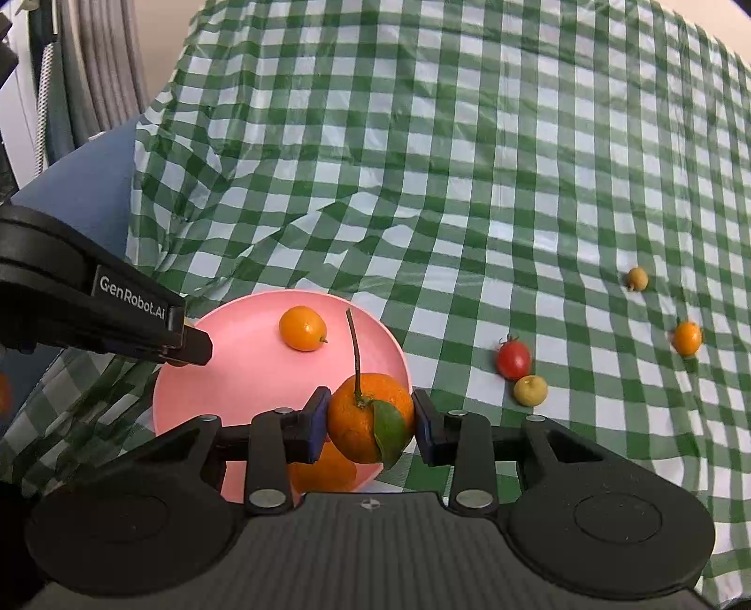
- ok so the small yellow fruit at (x=637, y=280) and the pink plate at (x=251, y=376), which one is further away from the camera in this shot
Tell me briefly.
- The small yellow fruit is the more distant one.
- So how far away from us is the orange fruit at (x=301, y=327) in this picture? A rough figure will do. Tell me briefly.
- 11 inches, roughly.
- Test: the orange fruit at (x=301, y=327) width greater than 0.8 inches?
- yes
